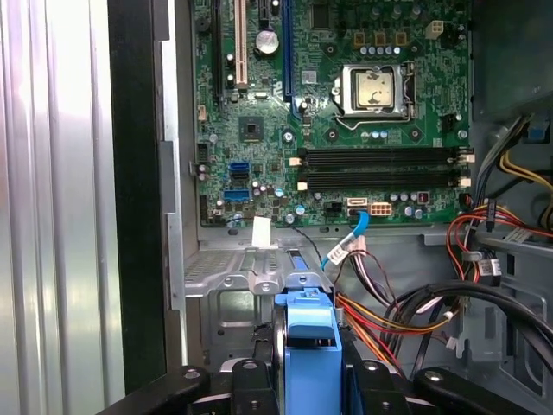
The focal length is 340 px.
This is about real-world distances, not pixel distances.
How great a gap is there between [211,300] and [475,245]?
239 millimetres

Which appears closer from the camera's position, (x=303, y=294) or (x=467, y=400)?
(x=467, y=400)

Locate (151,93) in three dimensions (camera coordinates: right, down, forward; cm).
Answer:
(-5.3, -5.0, 14.5)

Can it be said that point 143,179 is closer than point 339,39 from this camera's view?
Yes

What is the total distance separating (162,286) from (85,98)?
0.808 ft

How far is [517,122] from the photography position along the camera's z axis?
11.60 inches

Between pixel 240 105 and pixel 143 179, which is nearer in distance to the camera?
pixel 143 179

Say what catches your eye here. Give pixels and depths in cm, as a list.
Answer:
- bare grey sheet-metal drive cage (250, 285): 16.8 cm

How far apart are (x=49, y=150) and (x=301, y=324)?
0.994 feet

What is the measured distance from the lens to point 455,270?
0.30m

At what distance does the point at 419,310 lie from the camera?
11.62 inches

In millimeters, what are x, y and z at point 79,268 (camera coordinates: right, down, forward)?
(-185, 53, 317)

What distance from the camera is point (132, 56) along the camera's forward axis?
14.3 cm

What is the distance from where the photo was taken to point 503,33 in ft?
0.90

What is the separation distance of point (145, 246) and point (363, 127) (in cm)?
22.4

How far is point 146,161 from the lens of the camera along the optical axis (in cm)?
14.6

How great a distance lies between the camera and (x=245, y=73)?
0.29m

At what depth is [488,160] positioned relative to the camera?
0.30 meters
